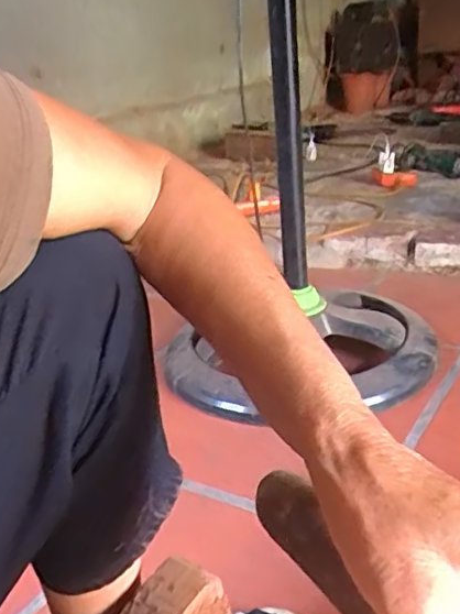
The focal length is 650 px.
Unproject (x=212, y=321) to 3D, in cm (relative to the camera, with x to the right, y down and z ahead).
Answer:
(-0.9, 0.8, 34.1)

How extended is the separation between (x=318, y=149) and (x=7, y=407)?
242.4 centimetres

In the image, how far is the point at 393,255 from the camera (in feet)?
5.031

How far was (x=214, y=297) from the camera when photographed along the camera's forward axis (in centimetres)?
33.5

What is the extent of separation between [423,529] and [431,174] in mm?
2009

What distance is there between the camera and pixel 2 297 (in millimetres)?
323

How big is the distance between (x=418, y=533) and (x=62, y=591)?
0.956 feet

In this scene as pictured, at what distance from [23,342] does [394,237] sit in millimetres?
1317

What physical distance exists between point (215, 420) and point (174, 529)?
8.00 inches

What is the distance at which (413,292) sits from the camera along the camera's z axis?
4.948 ft

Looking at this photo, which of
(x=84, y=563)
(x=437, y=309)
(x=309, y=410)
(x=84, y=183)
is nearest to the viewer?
(x=309, y=410)

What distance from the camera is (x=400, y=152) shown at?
2227mm

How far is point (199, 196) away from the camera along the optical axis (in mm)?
364

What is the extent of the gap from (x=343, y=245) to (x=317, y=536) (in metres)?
1.355

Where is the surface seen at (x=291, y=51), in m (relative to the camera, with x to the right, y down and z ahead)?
(0.093, -0.385, 0.986)

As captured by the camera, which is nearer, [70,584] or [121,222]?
[121,222]

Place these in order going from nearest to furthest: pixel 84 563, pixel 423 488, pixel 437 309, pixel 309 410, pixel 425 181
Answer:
pixel 423 488 → pixel 309 410 → pixel 84 563 → pixel 437 309 → pixel 425 181

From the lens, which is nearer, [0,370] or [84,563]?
[0,370]

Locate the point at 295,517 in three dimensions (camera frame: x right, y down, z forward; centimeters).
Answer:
(3.0, 9.8, 29.8)

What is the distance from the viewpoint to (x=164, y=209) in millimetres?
365

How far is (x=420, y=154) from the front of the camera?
2.099 m

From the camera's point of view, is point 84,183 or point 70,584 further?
point 70,584

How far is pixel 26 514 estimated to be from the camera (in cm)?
35.0
